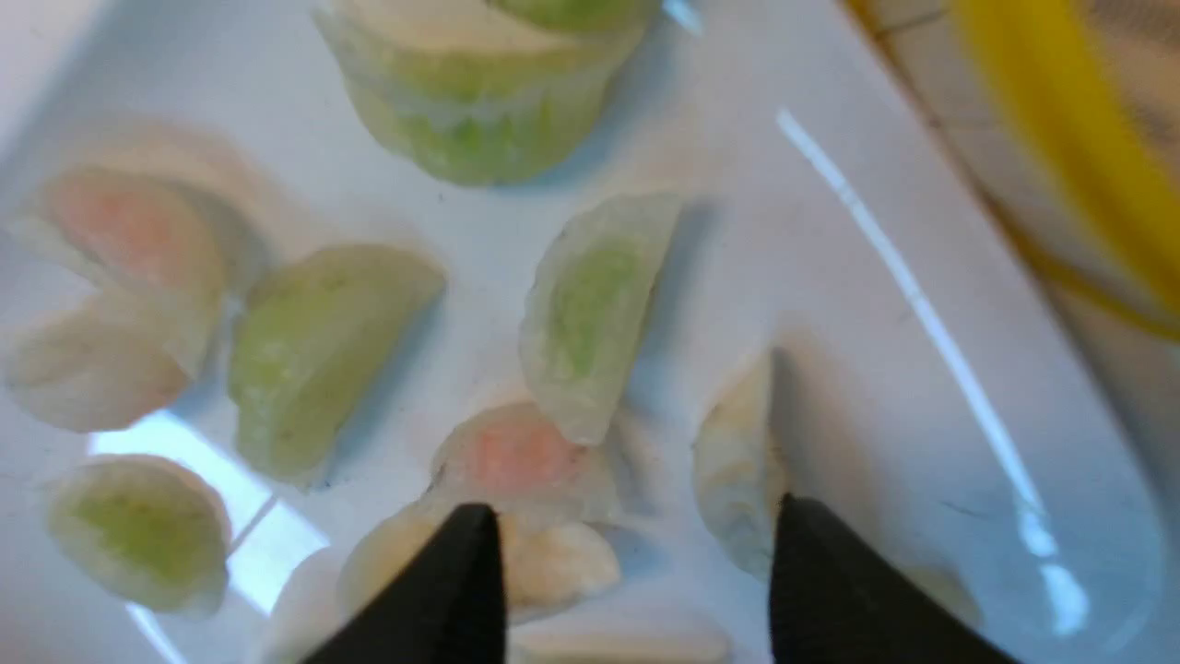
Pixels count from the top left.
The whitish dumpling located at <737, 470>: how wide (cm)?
1.9 cm

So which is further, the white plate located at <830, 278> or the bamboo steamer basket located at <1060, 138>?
the white plate

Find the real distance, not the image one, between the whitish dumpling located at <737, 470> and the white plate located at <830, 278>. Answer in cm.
4.5 cm

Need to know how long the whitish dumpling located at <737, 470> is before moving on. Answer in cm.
4.4 cm

